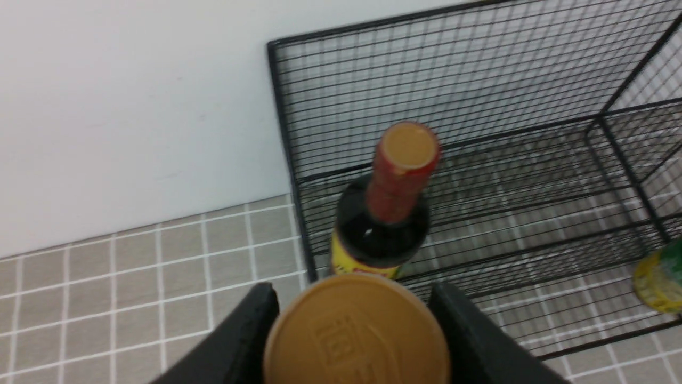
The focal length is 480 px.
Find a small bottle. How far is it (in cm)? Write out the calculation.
Position in the image: (657, 278)
Edge pixels: (657, 250), (657, 310)
Size in pixels = 310 - 250 = 60 px
Physical size ~ 5.6 cm
Distance = focal length * physical size / size in pixels = 480 * 5.6 / 60 = 44.8 cm
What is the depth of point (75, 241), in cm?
53.9
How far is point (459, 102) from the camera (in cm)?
48.3
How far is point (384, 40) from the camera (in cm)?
37.8
